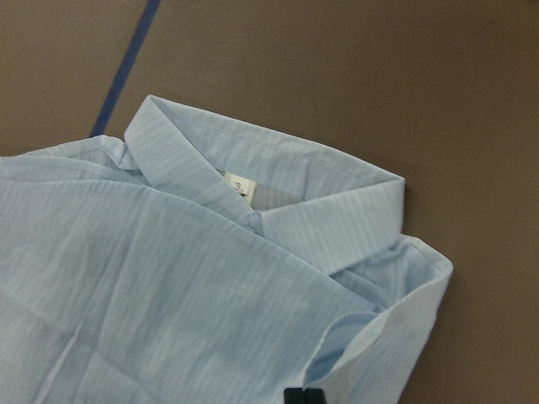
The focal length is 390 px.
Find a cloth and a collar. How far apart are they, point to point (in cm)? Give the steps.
Cloth: pixel (167, 281), depth ≈ 30.2 cm
Collar: pixel (347, 219), depth ≈ 28.2 cm
Gap in the image plane ≈ 14.5 cm
Depth gap = 30.2 - 28.2 = 2.0 cm
Distance = √(gap in the image plane² + depth gap²) = √(14.5² + 2.0²) = 14.6 cm
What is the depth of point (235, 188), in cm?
29.5
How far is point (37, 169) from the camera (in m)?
0.319
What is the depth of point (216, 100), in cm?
29.8
